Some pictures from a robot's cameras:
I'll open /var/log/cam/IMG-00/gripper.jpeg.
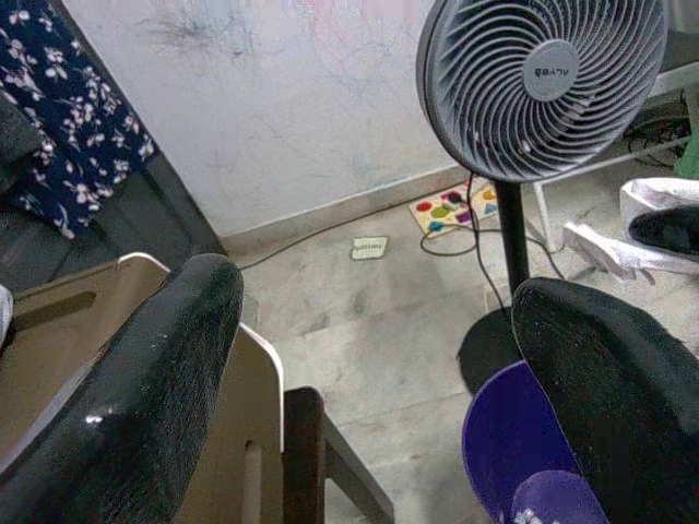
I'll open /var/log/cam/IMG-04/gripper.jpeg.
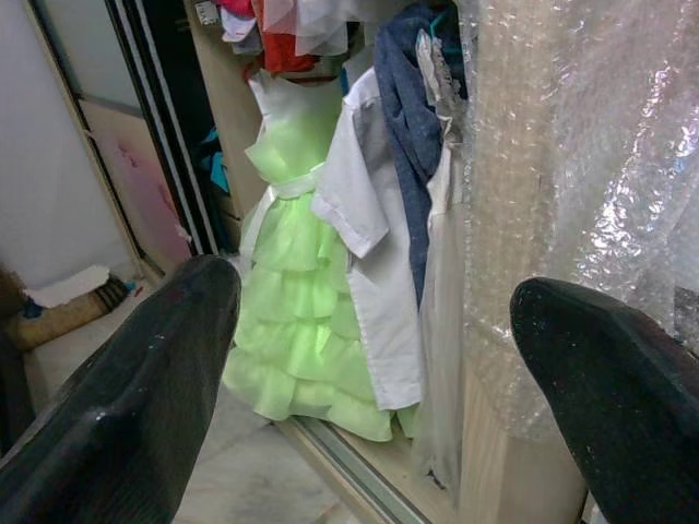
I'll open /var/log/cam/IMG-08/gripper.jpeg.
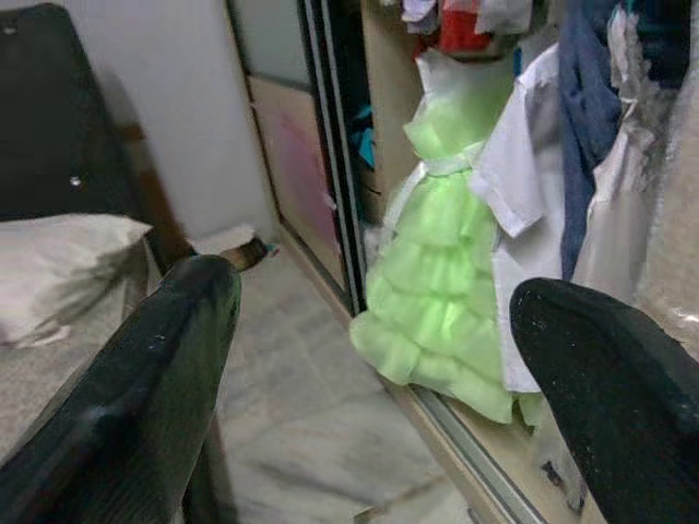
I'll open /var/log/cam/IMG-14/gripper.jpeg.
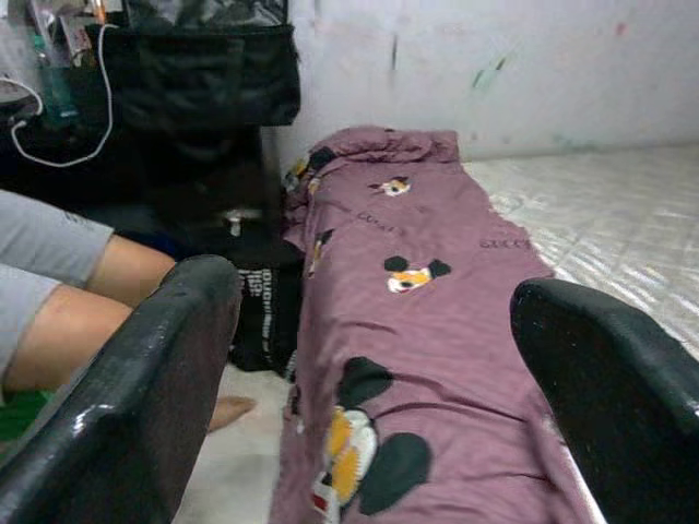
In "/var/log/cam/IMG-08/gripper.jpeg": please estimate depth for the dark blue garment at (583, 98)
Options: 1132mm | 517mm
517mm
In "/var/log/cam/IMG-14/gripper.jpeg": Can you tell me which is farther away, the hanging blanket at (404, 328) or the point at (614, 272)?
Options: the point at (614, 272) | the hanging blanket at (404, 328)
the point at (614, 272)
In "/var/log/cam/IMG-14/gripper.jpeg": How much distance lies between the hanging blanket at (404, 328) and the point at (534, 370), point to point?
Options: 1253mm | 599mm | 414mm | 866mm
599mm
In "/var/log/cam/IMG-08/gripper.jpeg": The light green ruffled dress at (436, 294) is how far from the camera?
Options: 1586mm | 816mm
816mm
